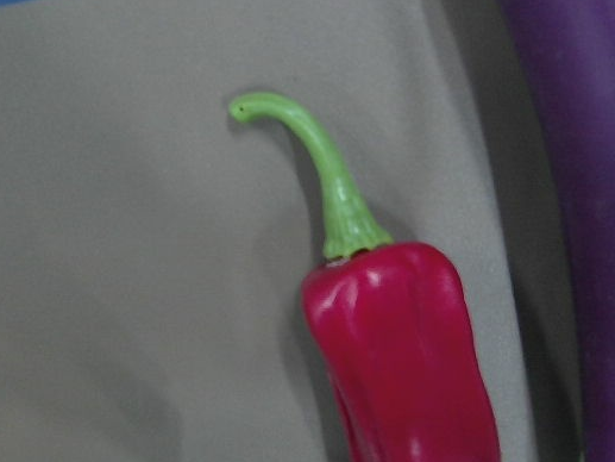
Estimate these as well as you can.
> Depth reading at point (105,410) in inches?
6.6 in
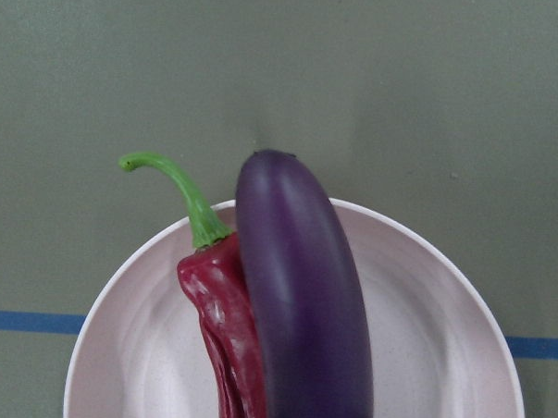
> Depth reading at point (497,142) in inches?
8.2 in
